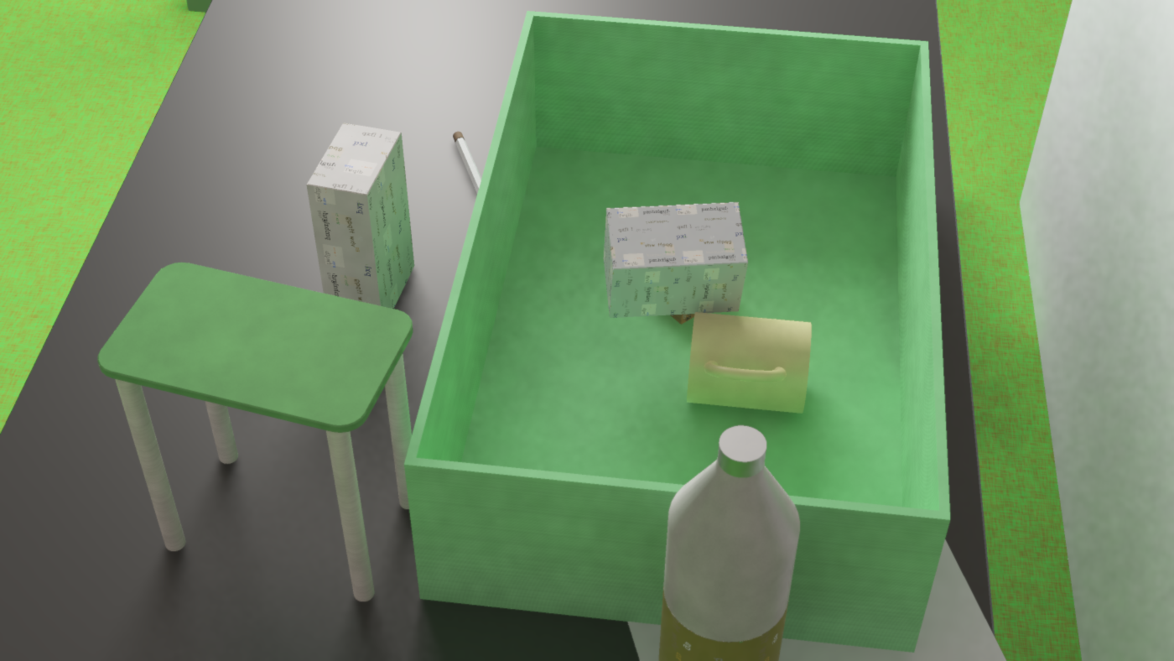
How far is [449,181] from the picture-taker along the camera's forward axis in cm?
166.3

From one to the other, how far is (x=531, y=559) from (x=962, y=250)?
192.5 centimetres

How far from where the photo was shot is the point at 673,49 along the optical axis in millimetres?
1589

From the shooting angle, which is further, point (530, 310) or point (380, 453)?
point (530, 310)

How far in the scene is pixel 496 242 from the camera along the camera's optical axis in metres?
1.472

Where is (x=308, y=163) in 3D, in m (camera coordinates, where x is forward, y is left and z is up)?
(1.683, 0.298, 0.178)

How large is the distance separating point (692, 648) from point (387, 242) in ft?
1.796

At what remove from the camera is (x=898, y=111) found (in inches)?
63.30

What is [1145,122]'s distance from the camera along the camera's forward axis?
2217mm

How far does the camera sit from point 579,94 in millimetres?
1643

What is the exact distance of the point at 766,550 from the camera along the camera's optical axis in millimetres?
1021

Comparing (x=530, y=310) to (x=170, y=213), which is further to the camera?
(x=170, y=213)

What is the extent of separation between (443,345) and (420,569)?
0.181 m

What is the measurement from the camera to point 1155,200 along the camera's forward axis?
214.0 cm

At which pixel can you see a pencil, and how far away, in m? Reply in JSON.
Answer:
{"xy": [467, 159], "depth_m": 1.673}

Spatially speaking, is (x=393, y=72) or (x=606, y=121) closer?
(x=606, y=121)

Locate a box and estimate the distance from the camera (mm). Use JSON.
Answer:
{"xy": [674, 259], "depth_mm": 1365}

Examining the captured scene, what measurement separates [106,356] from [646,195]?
0.652 meters

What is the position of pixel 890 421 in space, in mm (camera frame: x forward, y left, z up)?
(1423, -275, -82)
